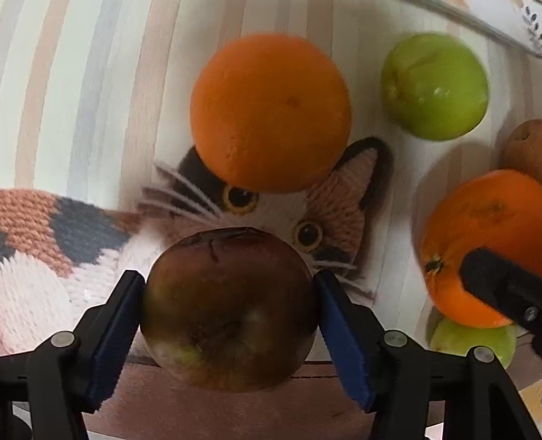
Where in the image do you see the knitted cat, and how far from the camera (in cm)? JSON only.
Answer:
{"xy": [35, 253], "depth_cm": 13.8}

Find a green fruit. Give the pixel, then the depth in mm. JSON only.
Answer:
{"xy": [434, 86], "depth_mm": 115}

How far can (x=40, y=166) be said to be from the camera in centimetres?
13.2

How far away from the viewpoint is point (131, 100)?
136 mm

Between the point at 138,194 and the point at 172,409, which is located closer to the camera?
the point at 138,194

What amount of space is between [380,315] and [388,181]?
0.247ft

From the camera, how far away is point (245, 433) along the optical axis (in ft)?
0.57

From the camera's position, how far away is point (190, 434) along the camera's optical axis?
0.17 metres

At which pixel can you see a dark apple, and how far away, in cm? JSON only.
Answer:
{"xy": [230, 311], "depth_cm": 9.3}

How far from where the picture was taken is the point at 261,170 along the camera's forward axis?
4.29 inches

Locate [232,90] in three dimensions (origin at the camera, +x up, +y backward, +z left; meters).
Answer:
(0.042, -0.099, 0.012)

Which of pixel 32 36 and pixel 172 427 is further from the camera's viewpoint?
pixel 172 427

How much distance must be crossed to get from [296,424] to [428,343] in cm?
9.9

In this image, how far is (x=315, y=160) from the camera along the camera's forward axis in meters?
0.11

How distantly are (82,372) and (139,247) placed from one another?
0.09 m

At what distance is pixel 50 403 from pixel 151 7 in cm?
16.9

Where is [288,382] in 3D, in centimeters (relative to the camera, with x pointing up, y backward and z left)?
(-9.5, -17.2, -1.3)

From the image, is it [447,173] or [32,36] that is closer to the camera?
[32,36]

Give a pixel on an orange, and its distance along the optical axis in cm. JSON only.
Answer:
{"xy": [270, 111], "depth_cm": 10.0}

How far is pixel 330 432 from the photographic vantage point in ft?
0.61

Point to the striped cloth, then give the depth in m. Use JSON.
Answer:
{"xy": [13, 42], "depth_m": 0.117}

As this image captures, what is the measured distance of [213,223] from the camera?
0.495 feet
